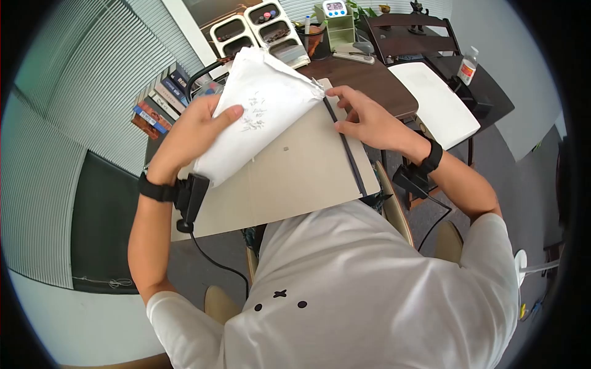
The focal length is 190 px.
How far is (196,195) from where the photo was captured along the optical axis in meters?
0.251

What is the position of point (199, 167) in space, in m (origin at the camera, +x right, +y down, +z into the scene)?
(-0.124, -0.025, 0.260)

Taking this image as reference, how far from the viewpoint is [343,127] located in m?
0.294

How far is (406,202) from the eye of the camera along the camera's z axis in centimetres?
87.9

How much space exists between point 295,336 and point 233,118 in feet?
0.932

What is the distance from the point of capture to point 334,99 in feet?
1.282

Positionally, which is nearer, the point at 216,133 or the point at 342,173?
the point at 216,133

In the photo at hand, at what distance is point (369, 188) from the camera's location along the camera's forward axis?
30.7cm

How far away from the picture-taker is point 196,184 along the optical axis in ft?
0.805

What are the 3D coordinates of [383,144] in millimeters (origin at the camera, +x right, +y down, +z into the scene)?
(148, -60, 248)

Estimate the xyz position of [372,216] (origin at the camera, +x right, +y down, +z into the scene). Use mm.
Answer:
(167, 59, 325)

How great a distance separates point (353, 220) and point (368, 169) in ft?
0.318

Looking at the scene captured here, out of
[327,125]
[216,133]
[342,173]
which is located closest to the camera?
[216,133]

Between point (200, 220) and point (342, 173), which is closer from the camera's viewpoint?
point (342, 173)

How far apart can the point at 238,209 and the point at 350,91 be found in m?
0.307

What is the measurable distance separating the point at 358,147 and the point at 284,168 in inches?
5.94

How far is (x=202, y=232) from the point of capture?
1.244ft

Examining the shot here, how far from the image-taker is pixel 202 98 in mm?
216

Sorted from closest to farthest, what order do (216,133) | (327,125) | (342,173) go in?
(216,133), (342,173), (327,125)

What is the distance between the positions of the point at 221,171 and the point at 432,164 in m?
0.340

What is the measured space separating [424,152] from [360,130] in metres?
0.106

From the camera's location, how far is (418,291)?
0.480 feet
